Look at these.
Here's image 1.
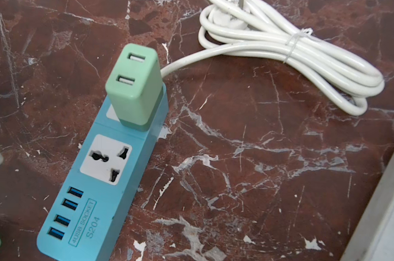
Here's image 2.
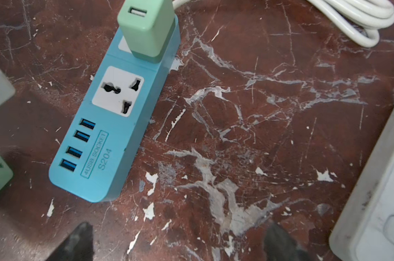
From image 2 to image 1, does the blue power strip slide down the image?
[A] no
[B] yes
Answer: [B]
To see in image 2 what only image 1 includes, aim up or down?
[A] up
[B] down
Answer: [A]
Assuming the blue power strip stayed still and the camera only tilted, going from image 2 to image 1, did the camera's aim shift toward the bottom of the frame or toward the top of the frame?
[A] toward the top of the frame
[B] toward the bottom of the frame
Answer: [A]
